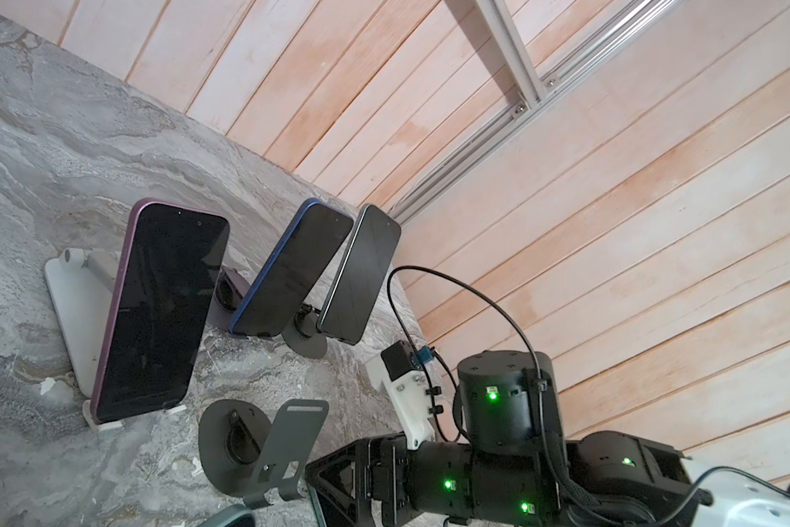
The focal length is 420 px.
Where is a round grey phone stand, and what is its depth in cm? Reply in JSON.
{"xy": [266, 466], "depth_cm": 33.2}
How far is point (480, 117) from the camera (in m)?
0.81
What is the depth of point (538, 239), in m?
0.77
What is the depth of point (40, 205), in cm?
34.5
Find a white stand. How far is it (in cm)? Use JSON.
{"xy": [78, 273], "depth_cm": 32.9}
